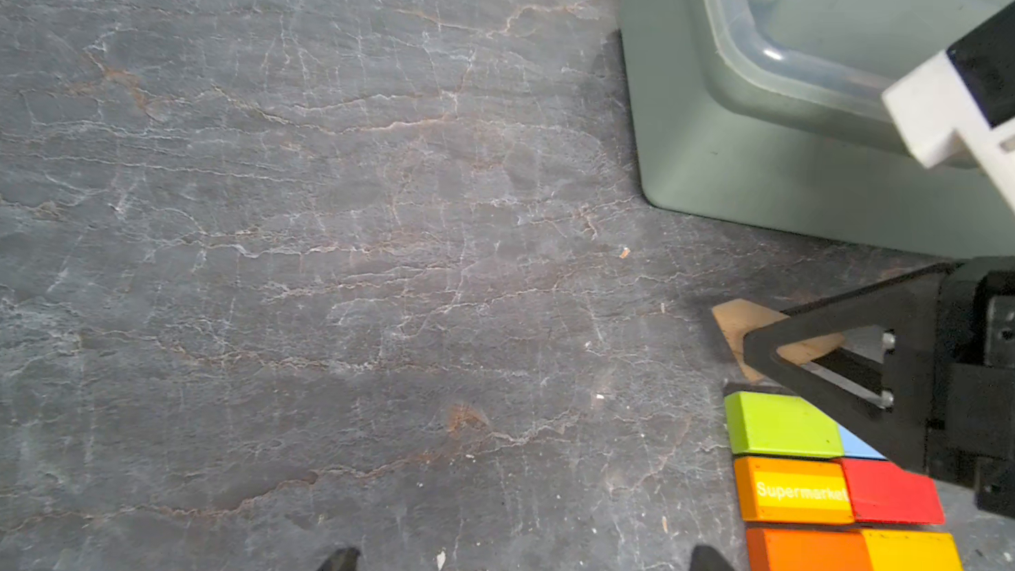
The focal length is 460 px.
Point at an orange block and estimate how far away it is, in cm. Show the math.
Pixel: (811, 565)
Edges: (751, 565), (871, 566)
Span in the image = √((871 - 751)² + (566 - 565)²) = 120 px
True span ≈ 6.2 cm
Depth = focal length · true span / span in the image = 460 · 6.2 / 120 = 23.8 cm
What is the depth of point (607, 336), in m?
0.263
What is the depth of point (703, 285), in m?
0.293
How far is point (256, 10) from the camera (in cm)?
29.3
